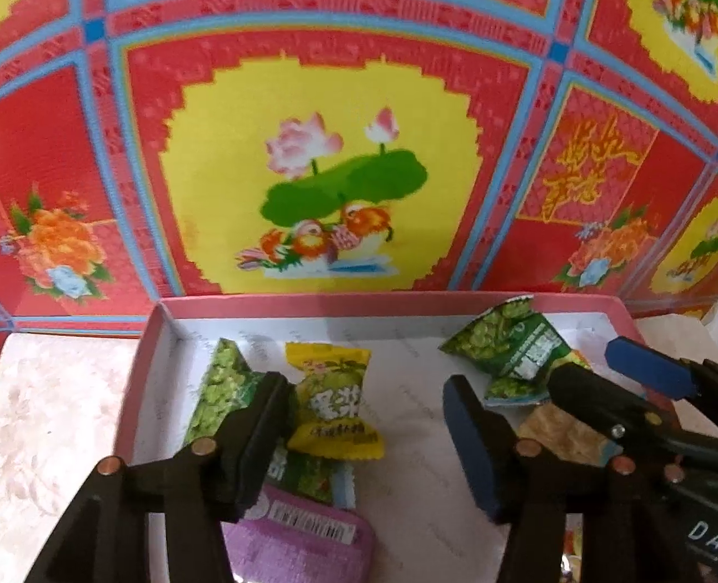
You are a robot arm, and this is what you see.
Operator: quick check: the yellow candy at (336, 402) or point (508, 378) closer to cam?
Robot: The yellow candy at (336, 402).
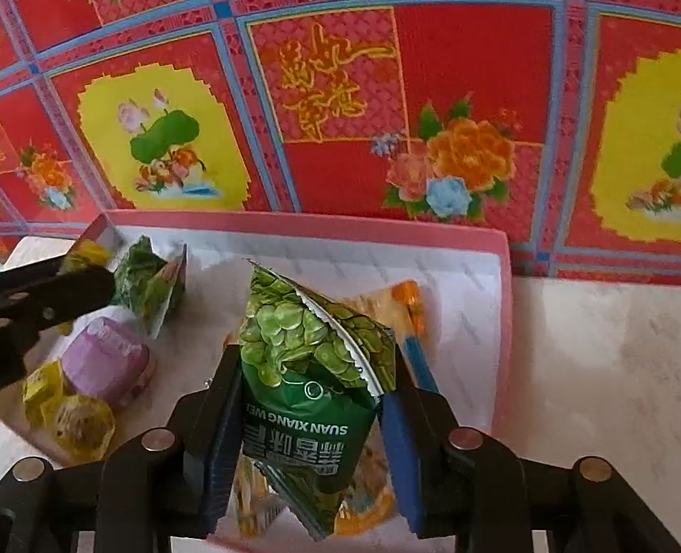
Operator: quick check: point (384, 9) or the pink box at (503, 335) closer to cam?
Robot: Point (384, 9).
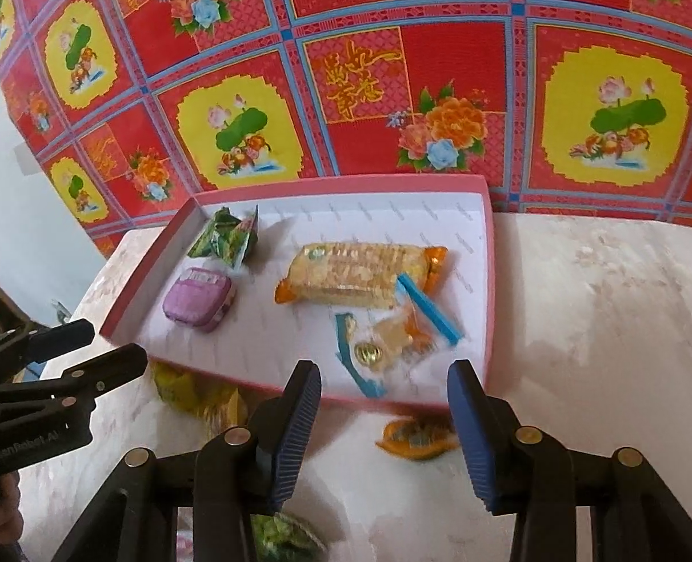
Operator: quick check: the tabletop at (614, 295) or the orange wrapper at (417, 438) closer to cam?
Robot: The orange wrapper.
